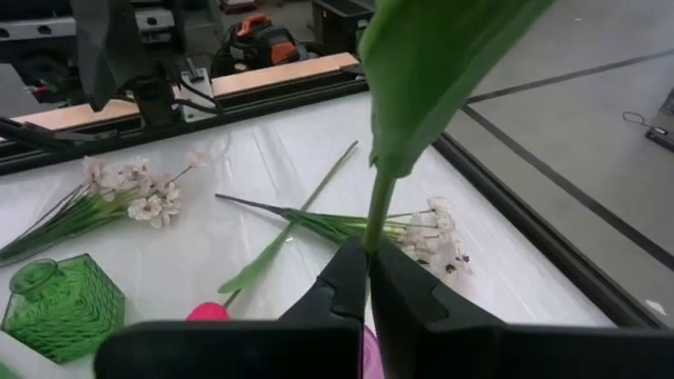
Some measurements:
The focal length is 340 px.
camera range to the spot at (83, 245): 37.6 centimetres
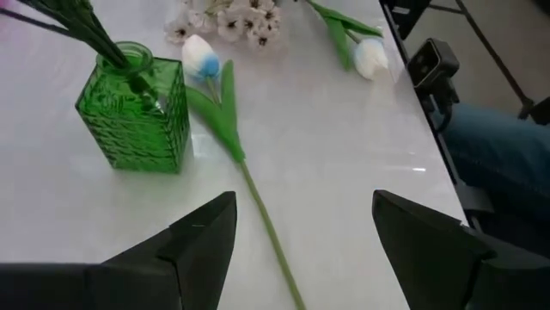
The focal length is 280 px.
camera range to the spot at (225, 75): 27.8 centimetres
